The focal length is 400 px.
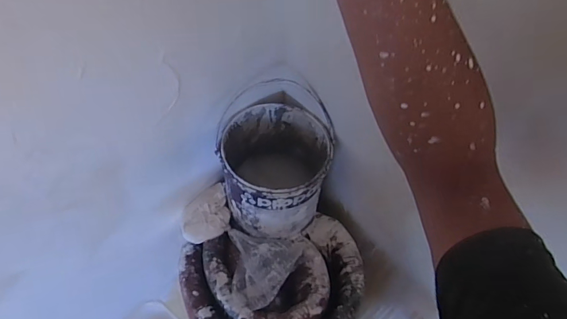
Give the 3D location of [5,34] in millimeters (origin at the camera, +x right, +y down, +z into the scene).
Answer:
(-258, -116, 367)

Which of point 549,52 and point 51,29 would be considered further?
point 51,29

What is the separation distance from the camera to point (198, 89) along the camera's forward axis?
578 millimetres

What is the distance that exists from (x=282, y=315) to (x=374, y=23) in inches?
20.78

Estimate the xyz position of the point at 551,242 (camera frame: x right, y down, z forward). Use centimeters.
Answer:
(30.1, 9.3, 44.5)

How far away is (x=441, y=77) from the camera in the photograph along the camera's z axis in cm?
26.7

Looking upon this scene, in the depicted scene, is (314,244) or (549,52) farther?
(314,244)

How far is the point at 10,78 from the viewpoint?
39.1 centimetres

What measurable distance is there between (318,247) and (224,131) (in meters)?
0.292

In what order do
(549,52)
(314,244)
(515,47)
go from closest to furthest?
(549,52)
(515,47)
(314,244)

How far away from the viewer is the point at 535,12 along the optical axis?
1.066ft

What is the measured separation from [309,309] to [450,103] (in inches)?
18.72

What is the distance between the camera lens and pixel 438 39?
10.10 inches

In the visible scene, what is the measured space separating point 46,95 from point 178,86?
167 millimetres

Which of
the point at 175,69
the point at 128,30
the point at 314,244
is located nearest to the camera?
the point at 128,30

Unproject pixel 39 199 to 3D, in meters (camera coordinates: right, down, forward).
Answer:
(-0.323, 0.053, 0.524)

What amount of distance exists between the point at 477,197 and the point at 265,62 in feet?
1.348

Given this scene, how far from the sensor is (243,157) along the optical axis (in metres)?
0.736

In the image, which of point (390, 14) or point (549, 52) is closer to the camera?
point (390, 14)

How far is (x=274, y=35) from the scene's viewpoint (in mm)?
602

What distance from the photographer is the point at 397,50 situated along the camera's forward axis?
0.258 meters

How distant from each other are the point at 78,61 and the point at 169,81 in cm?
12.1

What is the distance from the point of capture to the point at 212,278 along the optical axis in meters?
0.683
